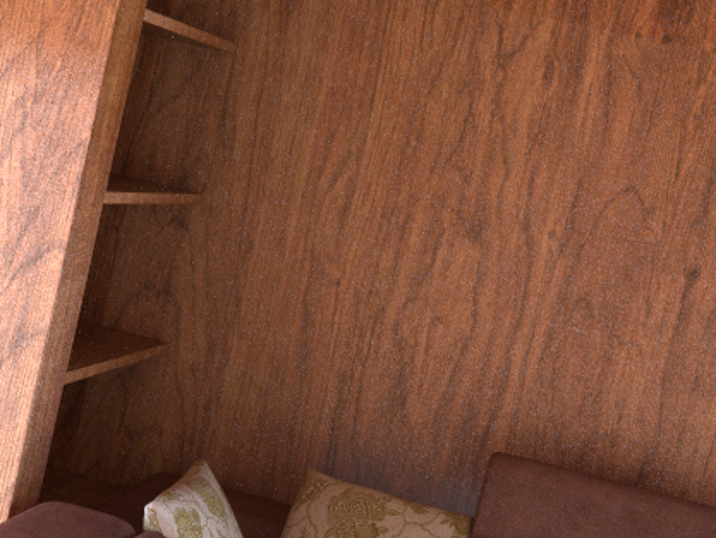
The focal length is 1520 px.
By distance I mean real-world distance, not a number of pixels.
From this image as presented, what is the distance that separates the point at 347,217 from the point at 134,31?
869 mm

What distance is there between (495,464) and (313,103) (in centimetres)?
98

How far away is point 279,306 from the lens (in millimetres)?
3740

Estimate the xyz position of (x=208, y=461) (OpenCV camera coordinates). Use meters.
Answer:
(-0.37, 0.48, 3.79)

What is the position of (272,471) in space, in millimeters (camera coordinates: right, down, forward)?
(-211, 497, 3760)

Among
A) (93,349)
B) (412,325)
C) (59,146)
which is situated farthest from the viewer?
(412,325)

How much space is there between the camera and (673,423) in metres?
3.57

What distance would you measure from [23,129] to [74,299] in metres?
0.36

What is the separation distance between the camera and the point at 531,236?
3617 mm

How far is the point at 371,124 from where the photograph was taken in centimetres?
368

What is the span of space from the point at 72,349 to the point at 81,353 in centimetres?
3

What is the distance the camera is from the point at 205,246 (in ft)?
12.4

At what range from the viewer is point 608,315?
3.59 m

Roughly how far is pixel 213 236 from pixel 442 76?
0.69m

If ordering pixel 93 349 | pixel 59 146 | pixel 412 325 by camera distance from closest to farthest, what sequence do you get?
1. pixel 59 146
2. pixel 93 349
3. pixel 412 325

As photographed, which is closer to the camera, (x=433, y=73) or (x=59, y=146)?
(x=59, y=146)

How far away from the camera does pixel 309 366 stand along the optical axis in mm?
3731

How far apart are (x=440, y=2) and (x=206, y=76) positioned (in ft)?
1.99

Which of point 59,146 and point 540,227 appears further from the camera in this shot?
point 540,227

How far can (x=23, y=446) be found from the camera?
9.78 ft

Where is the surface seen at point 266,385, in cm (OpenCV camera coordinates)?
(-22, 29, 375)

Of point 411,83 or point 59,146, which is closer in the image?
point 59,146

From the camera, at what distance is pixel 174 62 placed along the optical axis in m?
3.76
